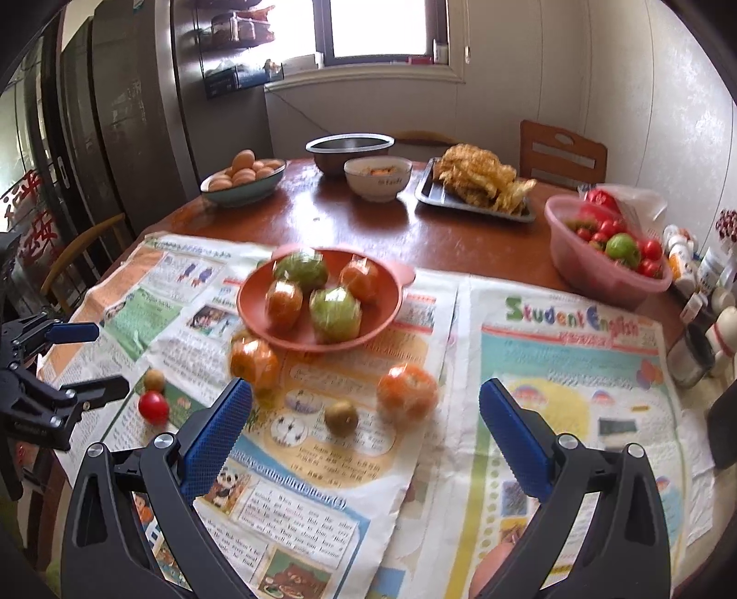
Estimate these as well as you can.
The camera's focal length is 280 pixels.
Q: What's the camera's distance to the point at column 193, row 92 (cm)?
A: approx. 61.2 centimetres
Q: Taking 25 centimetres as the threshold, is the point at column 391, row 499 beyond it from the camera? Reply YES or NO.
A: NO
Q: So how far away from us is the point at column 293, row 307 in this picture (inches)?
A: approx. 9.1 inches
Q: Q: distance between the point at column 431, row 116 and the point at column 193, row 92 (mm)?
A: approx. 959 millimetres
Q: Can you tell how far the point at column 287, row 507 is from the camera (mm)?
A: approx. 143 millimetres
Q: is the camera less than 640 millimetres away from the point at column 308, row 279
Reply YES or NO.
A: YES
